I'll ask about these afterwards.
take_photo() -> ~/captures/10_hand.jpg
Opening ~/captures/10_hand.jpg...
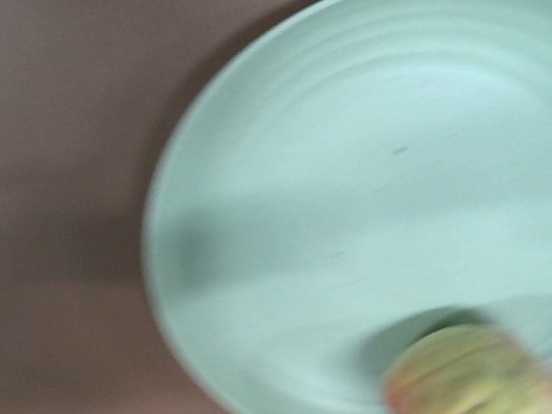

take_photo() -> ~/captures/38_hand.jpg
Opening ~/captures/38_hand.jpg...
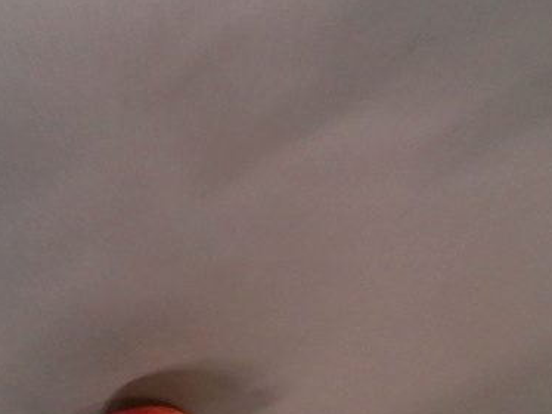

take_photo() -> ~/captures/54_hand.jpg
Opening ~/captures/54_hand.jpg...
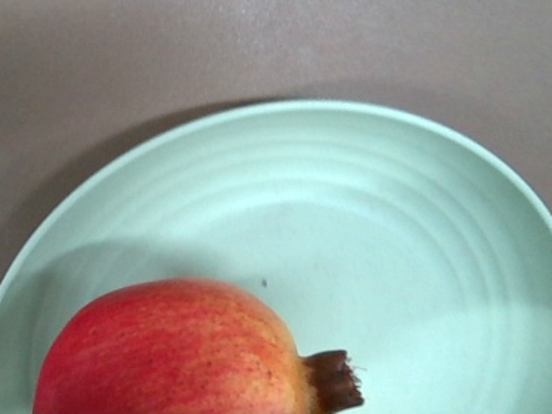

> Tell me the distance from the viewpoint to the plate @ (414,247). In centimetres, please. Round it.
22 cm
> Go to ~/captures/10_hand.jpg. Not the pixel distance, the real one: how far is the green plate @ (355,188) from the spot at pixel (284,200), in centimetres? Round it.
3 cm
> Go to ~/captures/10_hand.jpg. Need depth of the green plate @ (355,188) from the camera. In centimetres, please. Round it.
25 cm
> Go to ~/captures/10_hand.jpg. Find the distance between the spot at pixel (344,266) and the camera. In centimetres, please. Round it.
27 cm
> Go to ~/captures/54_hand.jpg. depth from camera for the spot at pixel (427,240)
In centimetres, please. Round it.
22 cm
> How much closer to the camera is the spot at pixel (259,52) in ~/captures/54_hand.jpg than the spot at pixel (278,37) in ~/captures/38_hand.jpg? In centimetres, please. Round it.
3 cm
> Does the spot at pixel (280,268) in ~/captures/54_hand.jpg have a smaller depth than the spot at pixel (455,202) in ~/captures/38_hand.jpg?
yes
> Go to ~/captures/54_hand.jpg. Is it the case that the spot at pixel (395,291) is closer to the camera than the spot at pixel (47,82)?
no
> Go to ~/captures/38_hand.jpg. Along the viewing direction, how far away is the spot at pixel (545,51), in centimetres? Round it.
25 cm
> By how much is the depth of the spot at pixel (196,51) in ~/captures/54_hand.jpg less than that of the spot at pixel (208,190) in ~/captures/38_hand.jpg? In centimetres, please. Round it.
6 cm
